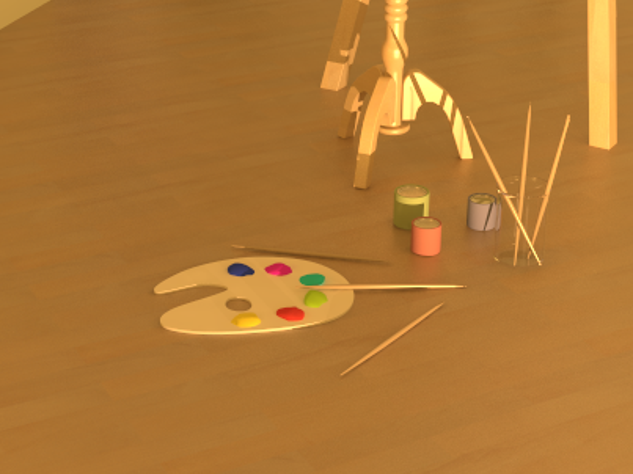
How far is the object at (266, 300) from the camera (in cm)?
259.6
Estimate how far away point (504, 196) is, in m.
2.683
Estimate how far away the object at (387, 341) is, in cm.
244.8
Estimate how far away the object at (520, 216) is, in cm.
270.7
